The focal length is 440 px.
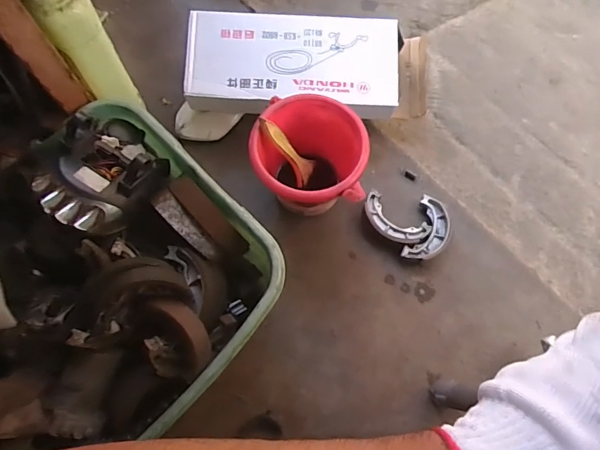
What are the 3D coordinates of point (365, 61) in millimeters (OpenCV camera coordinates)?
(100, -249, 668)

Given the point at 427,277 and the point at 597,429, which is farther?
the point at 427,277

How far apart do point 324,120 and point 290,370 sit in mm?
344

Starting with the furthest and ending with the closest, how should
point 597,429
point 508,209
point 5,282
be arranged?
1. point 508,209
2. point 5,282
3. point 597,429

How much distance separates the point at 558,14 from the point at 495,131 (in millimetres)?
436

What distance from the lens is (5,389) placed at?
0.47 metres

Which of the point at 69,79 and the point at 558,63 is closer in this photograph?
the point at 69,79

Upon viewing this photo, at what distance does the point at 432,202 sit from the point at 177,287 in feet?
1.29

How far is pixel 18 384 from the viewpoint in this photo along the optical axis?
0.47m

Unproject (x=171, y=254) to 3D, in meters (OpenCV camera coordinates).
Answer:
(-0.147, 0.033, 0.510)

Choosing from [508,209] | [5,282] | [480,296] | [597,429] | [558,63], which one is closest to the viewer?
[597,429]

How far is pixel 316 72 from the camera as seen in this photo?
663 mm

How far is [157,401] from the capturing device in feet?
1.58

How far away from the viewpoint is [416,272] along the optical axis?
0.64 meters

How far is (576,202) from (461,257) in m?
0.23

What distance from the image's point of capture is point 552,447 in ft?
0.66

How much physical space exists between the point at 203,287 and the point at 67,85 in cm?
27.7

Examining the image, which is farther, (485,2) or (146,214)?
(485,2)

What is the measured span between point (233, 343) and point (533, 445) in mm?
304

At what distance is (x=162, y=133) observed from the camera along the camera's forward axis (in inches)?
21.26

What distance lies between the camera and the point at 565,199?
705 millimetres

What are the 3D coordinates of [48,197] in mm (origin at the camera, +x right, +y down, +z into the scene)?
(-264, -29, 475)

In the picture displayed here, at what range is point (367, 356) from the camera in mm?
601
